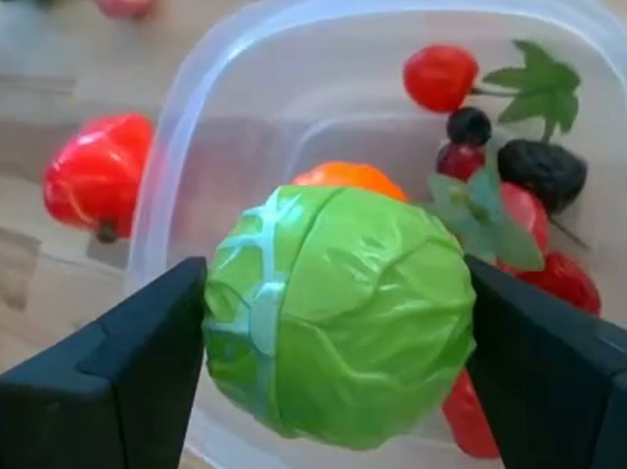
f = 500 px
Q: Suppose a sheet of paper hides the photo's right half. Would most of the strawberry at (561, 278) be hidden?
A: Yes.
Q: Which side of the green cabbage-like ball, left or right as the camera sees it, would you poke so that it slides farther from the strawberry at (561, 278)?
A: Right.
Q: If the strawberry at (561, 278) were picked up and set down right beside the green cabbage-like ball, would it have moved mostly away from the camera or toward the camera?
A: Toward the camera.
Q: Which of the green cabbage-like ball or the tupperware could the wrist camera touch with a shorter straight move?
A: The green cabbage-like ball.
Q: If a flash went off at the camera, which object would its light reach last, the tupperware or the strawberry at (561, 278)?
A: The tupperware.
